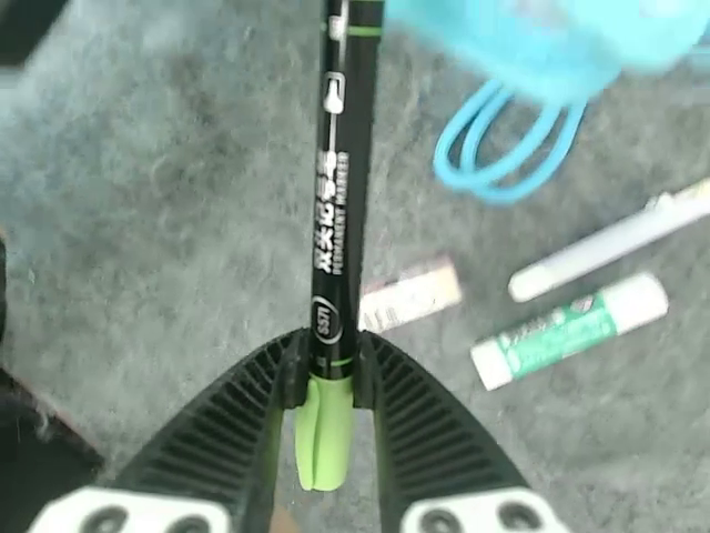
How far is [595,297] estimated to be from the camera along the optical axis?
219 millimetres

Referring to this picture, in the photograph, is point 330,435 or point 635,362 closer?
point 330,435

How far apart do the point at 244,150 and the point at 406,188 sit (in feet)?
0.217

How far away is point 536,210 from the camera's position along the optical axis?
0.207 meters

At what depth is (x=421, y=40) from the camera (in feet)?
0.604

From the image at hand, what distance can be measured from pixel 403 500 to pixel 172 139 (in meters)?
0.166

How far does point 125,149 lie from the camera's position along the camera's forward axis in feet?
0.648

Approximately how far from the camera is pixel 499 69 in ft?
0.611

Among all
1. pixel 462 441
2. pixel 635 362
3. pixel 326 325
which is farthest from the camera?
pixel 635 362

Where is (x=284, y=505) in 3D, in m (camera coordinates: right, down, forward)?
(-0.042, 0.125, 0.263)

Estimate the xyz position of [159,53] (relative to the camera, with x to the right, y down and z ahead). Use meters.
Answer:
(-0.076, -0.079, 0.185)

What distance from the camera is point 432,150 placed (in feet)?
0.650

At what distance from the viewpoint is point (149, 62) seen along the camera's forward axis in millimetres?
186

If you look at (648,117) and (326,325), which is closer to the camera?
(326,325)

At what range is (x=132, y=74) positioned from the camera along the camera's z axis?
7.39 inches

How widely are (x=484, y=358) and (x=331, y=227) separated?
0.133 meters

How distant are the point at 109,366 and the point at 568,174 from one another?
0.219 m

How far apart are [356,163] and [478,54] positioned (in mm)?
105

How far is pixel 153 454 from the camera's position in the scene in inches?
3.40

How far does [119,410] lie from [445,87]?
0.208 meters

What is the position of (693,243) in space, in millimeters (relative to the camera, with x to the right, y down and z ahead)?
(139, -10, 212)

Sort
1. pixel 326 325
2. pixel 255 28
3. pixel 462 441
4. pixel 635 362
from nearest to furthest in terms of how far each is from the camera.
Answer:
pixel 462 441, pixel 326 325, pixel 255 28, pixel 635 362

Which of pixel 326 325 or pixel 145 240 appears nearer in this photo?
pixel 326 325
